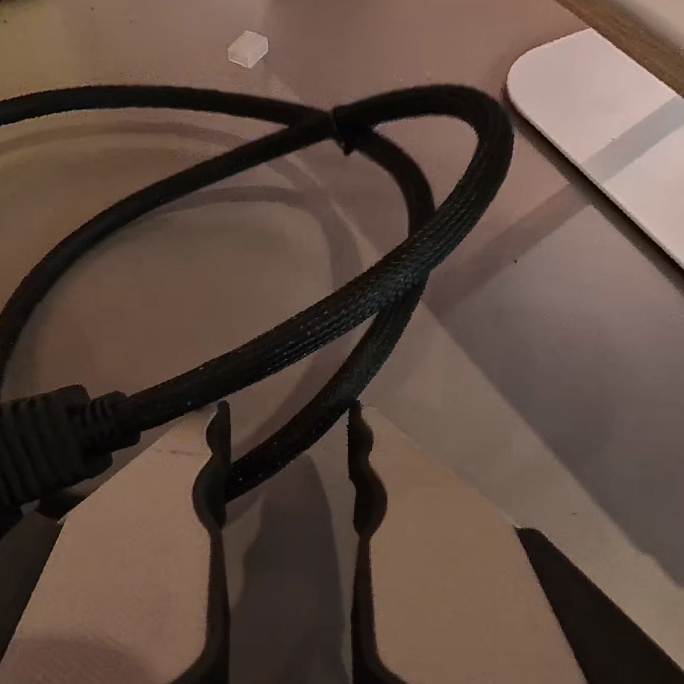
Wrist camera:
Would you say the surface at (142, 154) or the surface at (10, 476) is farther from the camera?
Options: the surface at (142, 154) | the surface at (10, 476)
the surface at (142, 154)

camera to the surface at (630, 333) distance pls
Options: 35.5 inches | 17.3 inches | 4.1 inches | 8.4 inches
8.4 inches

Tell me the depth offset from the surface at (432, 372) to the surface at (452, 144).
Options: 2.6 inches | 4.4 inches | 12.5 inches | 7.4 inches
2.6 inches

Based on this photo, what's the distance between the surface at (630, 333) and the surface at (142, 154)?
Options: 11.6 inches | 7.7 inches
7.7 inches

